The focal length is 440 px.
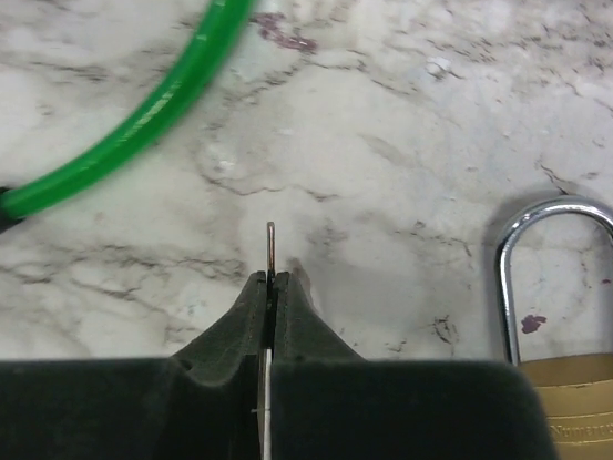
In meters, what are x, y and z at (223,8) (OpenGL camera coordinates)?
(-0.028, 0.074, -0.143)

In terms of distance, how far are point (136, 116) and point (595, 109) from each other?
160mm

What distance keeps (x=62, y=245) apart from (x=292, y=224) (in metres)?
0.107

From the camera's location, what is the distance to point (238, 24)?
0.147 meters

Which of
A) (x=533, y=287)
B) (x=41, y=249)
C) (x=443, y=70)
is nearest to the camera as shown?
(x=443, y=70)

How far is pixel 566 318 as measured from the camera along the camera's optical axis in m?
0.170

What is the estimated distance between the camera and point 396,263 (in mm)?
173

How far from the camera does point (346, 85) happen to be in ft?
0.506

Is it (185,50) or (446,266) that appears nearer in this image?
(185,50)

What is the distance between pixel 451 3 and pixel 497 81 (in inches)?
1.17

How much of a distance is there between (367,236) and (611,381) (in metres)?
0.103

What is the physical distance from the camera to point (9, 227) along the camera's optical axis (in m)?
0.181

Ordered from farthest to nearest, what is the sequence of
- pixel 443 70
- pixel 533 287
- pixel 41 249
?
pixel 41 249 > pixel 533 287 > pixel 443 70

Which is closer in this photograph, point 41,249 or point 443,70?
point 443,70

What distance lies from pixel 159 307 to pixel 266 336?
11.9 centimetres

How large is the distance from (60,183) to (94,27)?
62mm

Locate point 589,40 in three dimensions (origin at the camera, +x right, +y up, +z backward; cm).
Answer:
(9.0, 6.1, -13.9)

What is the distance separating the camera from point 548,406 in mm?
166

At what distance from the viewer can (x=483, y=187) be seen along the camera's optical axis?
0.521ft

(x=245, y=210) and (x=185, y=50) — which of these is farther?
(x=245, y=210)

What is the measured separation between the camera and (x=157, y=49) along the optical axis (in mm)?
159

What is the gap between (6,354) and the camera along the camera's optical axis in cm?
22.1

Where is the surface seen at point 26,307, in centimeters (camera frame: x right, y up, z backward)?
(-13.8, -3.8, -20.9)
